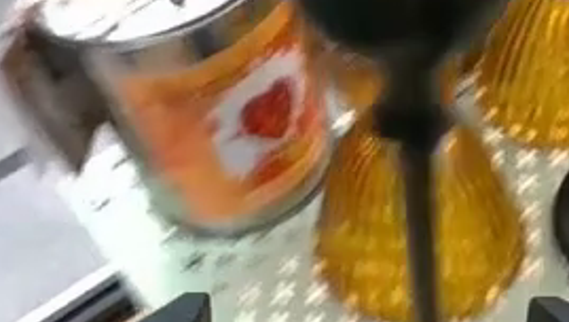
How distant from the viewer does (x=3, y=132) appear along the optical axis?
207.6 centimetres

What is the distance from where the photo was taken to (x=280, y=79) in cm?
21.0

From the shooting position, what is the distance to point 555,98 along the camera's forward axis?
23.7cm

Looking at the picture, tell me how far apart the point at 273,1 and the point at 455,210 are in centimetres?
7.8

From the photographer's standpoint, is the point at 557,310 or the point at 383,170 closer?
the point at 557,310

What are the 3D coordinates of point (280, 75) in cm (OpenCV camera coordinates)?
(-0.1, -2.5, 21.0)

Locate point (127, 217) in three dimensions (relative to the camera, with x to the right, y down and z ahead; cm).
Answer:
(-6.2, 2.3, 27.4)

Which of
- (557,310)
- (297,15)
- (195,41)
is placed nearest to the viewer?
(557,310)

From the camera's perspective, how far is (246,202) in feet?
0.77

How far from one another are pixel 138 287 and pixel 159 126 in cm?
7.2

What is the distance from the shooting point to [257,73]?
20.3 centimetres

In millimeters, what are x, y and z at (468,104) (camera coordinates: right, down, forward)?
(73, -22, 271)

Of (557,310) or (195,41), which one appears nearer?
(557,310)

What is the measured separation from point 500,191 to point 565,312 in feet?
0.37

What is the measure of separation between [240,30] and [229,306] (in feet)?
0.31

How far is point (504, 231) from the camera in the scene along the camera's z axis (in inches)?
8.01

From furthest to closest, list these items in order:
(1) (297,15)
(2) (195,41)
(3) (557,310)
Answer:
(1) (297,15) > (2) (195,41) > (3) (557,310)

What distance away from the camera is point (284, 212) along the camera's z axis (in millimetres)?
246

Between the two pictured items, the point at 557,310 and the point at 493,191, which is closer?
the point at 557,310

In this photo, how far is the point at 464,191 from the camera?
0.19 m

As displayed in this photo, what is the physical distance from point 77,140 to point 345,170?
89 mm

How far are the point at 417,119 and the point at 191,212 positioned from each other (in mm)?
142

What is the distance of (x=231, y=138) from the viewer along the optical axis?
21.3 centimetres
